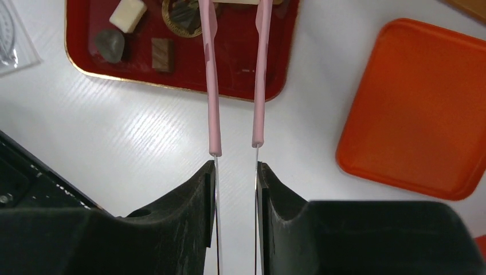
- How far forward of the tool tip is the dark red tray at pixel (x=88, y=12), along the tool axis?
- about 7.6in
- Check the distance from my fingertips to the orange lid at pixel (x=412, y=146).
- about 10.5in
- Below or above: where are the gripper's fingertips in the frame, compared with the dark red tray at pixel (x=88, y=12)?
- below
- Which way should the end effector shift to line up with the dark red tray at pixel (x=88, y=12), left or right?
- left
